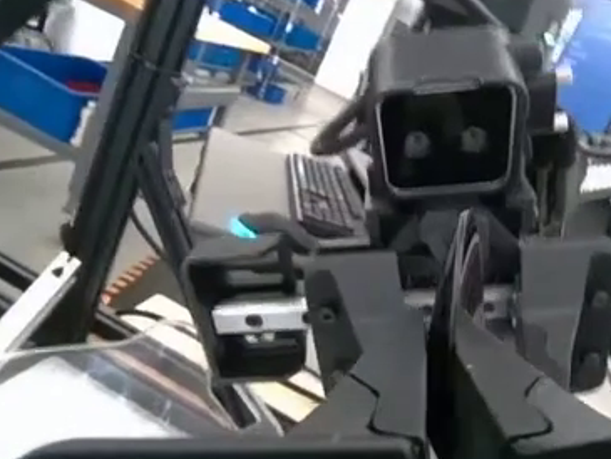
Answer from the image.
Tell me the distance between the surface at [134, 366] and the surface at [297, 17]. [cm] Digits only. -> 466.6
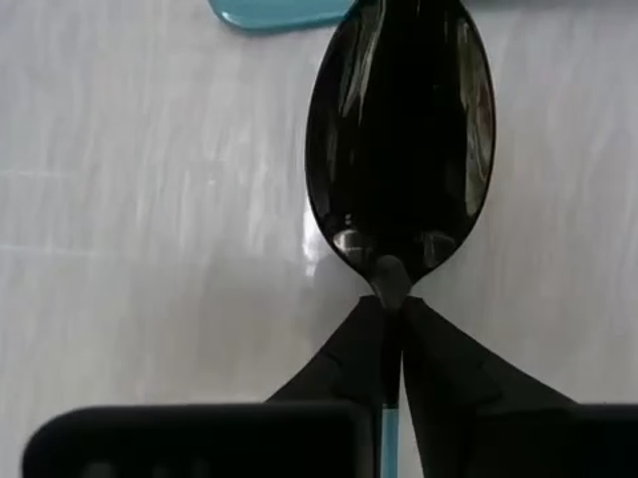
Tell me the distance between the surface at [51, 404] and the surface at [352, 367]. [cm] Digits only. -> 9.0
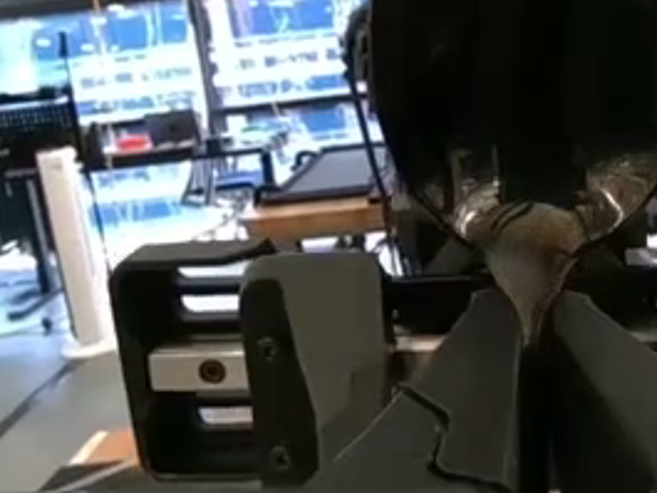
Tell me the distance between the surface at [35, 377] and the surface at [648, 390]. [cm] Digits only. -> 358.3
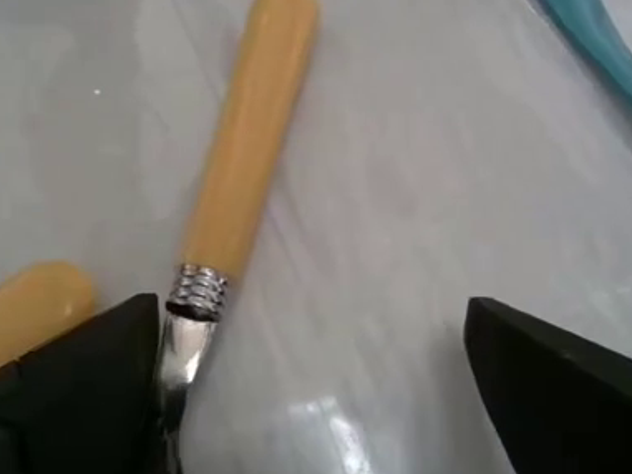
Tell me the distance between the surface at [289, 378] and the surface at [72, 67]. [cm] Digits only. -> 9.1
